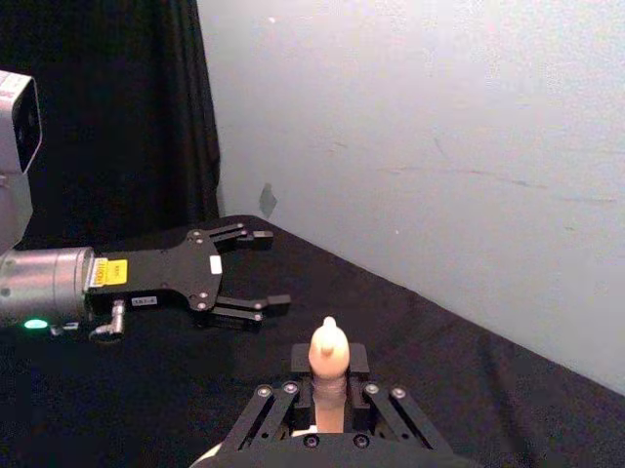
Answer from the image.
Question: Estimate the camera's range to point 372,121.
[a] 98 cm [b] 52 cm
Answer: [b] 52 cm

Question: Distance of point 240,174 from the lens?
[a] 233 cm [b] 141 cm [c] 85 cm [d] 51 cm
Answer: [c] 85 cm

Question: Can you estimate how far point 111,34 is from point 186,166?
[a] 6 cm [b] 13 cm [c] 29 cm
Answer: [c] 29 cm

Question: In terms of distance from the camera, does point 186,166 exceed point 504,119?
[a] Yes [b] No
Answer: [a] Yes

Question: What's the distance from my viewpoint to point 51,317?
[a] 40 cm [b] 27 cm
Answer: [b] 27 cm

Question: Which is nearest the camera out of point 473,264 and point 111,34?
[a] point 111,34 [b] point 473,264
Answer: [b] point 473,264

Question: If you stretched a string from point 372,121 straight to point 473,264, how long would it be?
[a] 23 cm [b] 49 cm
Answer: [a] 23 cm

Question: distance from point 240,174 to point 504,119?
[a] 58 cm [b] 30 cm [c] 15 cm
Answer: [a] 58 cm

